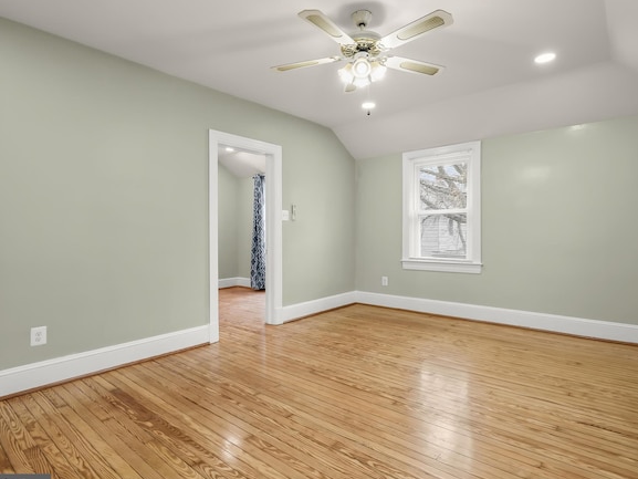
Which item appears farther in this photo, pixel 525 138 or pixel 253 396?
pixel 525 138

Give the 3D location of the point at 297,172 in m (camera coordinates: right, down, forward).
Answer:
(-0.28, -0.89, 4.82)

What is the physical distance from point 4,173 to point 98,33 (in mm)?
1228

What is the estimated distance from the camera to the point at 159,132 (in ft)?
11.2

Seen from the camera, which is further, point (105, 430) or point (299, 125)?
point (299, 125)

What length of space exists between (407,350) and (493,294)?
1.72m

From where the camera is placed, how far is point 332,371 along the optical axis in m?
3.09

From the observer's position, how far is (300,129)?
15.9 ft

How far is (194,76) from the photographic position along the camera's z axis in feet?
11.6

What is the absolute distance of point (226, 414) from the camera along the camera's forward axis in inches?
92.6

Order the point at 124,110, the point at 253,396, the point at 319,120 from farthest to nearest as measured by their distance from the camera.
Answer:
the point at 319,120 → the point at 124,110 → the point at 253,396

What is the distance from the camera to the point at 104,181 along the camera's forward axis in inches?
120

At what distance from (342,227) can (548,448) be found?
3.94 m

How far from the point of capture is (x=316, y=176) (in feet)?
16.8

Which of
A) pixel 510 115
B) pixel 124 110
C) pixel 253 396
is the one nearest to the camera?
pixel 253 396

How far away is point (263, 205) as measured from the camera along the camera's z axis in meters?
7.49

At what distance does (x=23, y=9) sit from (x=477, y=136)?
14.9 ft

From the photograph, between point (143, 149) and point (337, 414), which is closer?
point (337, 414)

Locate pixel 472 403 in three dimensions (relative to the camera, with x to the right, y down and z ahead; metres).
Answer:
(1.05, 1.11, 2.51)

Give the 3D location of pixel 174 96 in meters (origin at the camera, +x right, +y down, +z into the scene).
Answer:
(-1.40, -1.37, 3.52)

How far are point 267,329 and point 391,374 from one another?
186 cm

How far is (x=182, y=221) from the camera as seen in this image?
142 inches

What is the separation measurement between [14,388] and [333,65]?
11.6 ft
